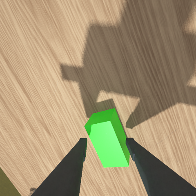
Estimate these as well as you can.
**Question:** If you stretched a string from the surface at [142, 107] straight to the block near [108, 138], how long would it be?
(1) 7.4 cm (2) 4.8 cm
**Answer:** (2)

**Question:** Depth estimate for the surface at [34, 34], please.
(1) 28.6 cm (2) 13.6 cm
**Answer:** (2)

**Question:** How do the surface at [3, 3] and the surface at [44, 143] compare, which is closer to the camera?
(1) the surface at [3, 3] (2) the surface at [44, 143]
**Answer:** (1)

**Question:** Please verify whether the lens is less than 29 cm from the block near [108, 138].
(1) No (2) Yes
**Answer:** (2)

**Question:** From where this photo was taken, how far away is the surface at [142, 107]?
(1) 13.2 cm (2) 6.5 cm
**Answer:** (1)

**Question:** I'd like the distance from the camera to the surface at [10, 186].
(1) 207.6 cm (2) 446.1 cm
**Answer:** (1)

